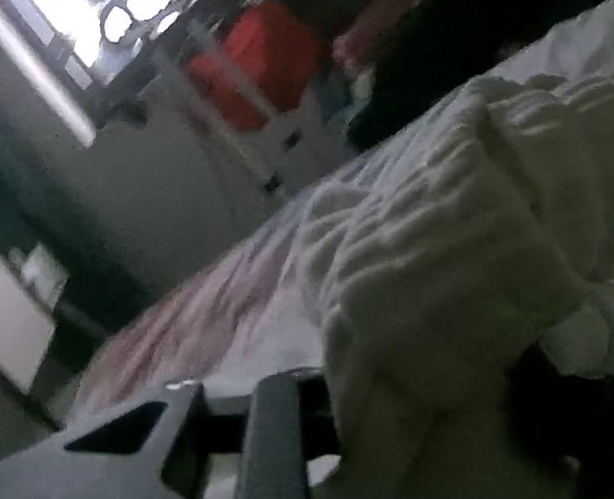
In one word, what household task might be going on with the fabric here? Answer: Folding
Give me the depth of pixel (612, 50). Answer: 49.2 cm
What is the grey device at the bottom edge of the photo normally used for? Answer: Gripping and picking things up
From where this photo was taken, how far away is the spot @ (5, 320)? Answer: 148.6 cm
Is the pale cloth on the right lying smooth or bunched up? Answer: Bunched up
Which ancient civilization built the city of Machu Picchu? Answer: The Inca civilization built Machu Picchu.
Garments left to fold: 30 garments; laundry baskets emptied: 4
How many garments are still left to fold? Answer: 30 garments
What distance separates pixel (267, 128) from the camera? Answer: 143.4 cm
